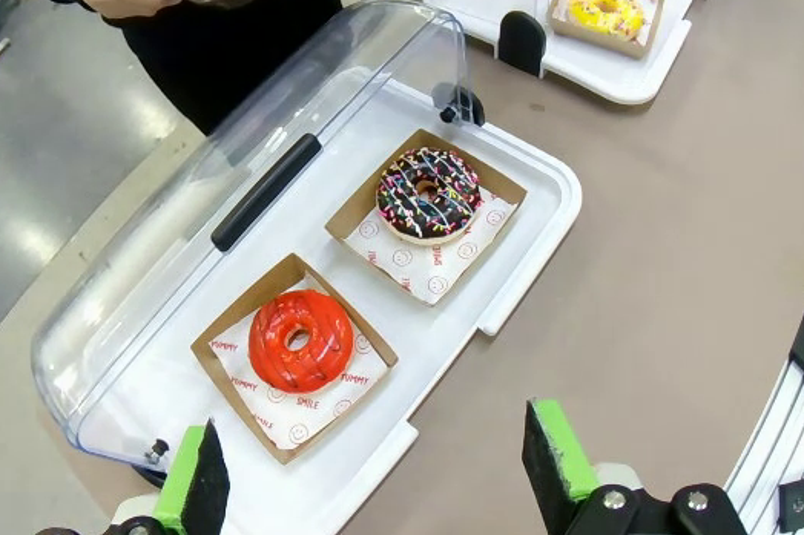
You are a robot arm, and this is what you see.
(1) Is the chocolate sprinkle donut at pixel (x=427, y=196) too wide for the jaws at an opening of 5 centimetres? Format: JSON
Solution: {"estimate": true}
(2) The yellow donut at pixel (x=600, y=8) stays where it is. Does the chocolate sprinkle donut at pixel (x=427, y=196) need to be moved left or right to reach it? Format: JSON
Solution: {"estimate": "right"}
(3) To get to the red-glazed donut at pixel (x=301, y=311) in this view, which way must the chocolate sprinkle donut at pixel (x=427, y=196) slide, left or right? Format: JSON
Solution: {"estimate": "left"}
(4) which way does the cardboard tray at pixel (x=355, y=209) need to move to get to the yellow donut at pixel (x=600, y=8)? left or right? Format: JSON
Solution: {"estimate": "right"}
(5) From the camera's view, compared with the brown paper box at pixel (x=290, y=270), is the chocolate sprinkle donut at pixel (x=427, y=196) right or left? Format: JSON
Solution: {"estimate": "right"}
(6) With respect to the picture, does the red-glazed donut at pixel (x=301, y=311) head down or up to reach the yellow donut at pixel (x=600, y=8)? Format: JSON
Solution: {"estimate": "up"}
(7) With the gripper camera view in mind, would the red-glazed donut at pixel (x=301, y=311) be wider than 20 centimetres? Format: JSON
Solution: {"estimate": false}
